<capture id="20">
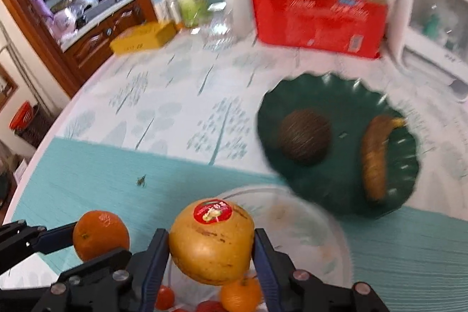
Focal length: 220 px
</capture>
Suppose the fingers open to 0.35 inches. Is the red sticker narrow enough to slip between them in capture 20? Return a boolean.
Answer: false
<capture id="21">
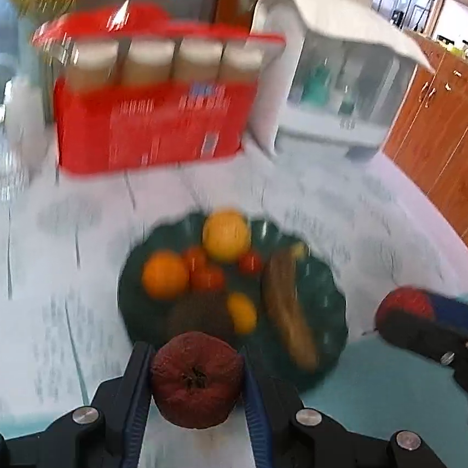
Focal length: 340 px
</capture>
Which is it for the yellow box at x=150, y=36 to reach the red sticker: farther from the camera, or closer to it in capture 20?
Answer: closer
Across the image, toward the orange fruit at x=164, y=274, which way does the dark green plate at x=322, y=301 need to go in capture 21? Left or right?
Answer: left
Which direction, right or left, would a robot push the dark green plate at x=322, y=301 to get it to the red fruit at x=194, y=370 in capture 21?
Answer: left
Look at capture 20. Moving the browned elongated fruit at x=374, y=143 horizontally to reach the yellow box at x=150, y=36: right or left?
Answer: left
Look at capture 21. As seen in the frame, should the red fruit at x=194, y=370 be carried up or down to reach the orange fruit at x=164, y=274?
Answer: up
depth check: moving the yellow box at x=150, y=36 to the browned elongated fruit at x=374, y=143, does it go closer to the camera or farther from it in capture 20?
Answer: closer
